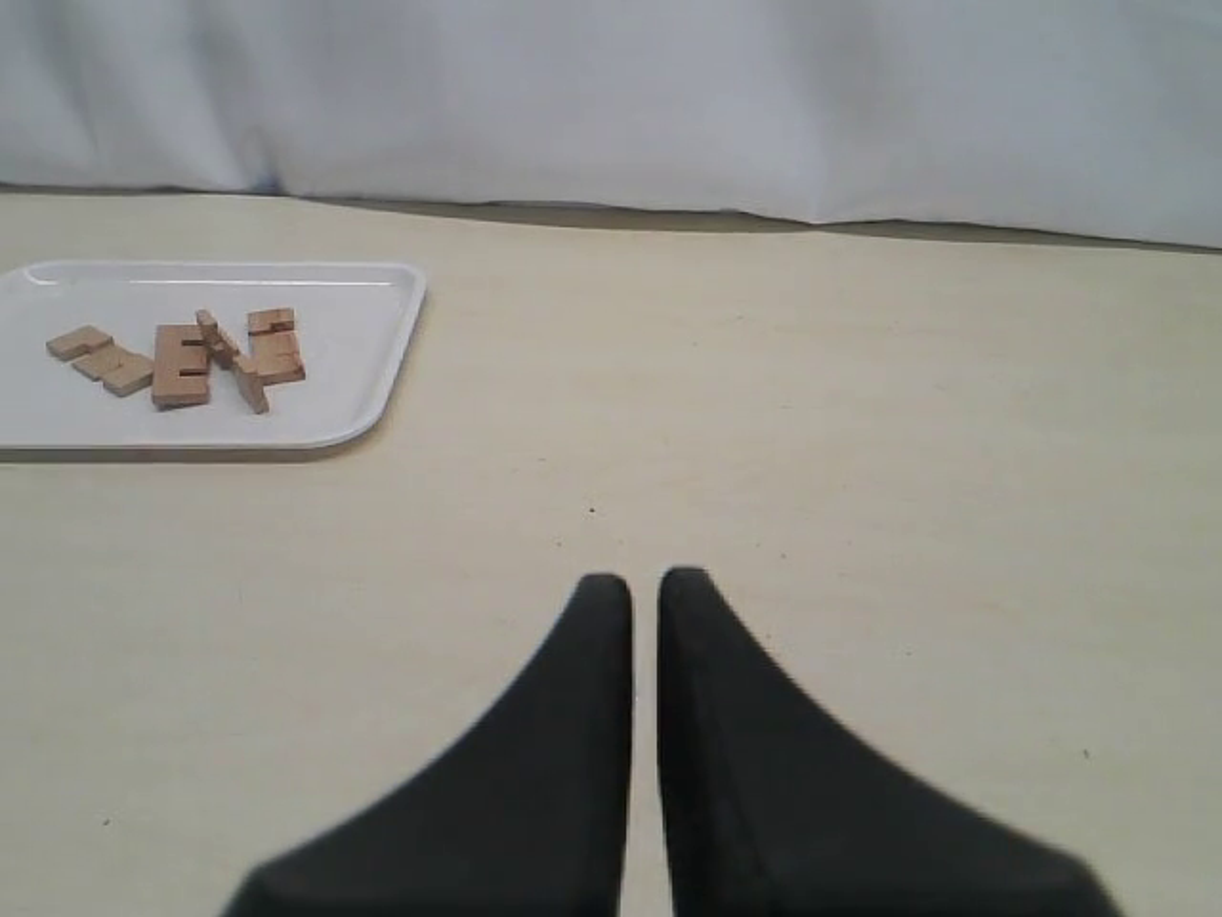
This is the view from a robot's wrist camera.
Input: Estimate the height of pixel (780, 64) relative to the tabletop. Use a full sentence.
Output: Pixel (780, 64) is 11.6 centimetres above the tabletop.
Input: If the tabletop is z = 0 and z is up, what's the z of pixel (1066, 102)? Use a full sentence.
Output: Relative to the tabletop, the height of pixel (1066, 102) is 10.4 centimetres.
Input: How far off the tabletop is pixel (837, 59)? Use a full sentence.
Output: Relative to the tabletop, the height of pixel (837, 59) is 12.2 centimetres.
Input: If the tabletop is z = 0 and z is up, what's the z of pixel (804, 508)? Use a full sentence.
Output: Measured up from the tabletop, pixel (804, 508) is at 0.0 centimetres.
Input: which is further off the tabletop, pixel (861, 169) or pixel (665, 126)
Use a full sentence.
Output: Of pixel (861, 169) and pixel (665, 126), pixel (665, 126) is higher.
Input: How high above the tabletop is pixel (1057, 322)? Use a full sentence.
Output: Relative to the tabletop, the height of pixel (1057, 322) is 0.0 centimetres.
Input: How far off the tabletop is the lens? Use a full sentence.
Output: The camera is 27.0 centimetres above the tabletop.
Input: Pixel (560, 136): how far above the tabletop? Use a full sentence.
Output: Pixel (560, 136) is 6.3 centimetres above the tabletop.
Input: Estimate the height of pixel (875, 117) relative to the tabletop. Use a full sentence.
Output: Pixel (875, 117) is 8.8 centimetres above the tabletop.
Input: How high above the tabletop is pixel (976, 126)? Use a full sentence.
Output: Measured up from the tabletop, pixel (976, 126) is at 8.6 centimetres.
